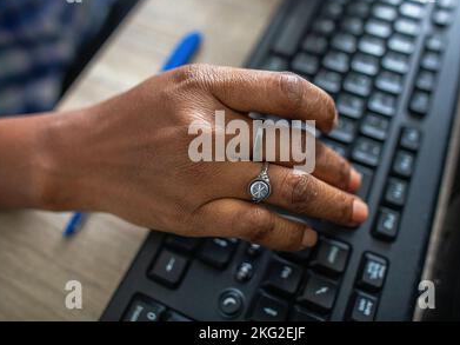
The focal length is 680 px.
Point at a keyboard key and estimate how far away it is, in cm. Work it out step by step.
Position in the image: (144, 311)
Endpoints: (124, 316), (165, 309)
Size in pixels = √((165 - 124)² + (316 - 309)²) = 42 px
Real size ≈ 1.9 cm
Depth = focal length × real size / size in pixels = 680 × 1.9 / 42 = 30.8 cm
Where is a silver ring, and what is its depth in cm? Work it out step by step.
Position in the image: (260, 185)
Endpoints: (257, 203), (266, 161)
Size in pixels = √((266 - 257)² + (203 - 161)²) = 43 px
Real size ≈ 1.9 cm
Depth = focal length × real size / size in pixels = 680 × 1.9 / 43 = 30.0 cm
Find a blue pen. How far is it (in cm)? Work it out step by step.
Position in the image: (170, 64)
Endpoints: (66, 236), (195, 31)
Size in pixels = √((195 - 66)² + (236 - 31)²) = 242 px
Real size ≈ 13.9 cm
Depth = focal length × real size / size in pixels = 680 × 13.9 / 242 = 39.1 cm
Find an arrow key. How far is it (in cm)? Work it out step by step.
Position in the image: (319, 293)
Endpoints: (305, 286), (333, 300)
Size in pixels = √((333 - 305)² + (300 - 286)²) = 31 px
Real size ≈ 1.4 cm
Depth = focal length × real size / size in pixels = 680 × 1.4 / 31 = 30.7 cm
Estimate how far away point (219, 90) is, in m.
0.32
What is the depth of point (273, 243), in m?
0.31
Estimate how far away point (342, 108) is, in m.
0.36
